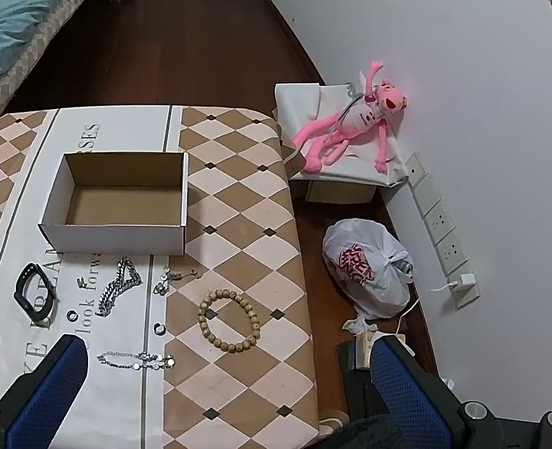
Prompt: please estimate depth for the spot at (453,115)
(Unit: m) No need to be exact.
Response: About 0.75 metres.

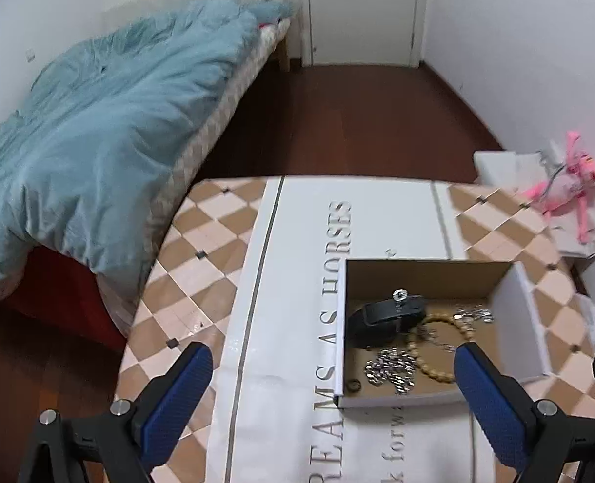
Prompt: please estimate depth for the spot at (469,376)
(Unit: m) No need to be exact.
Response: About 0.09 metres.

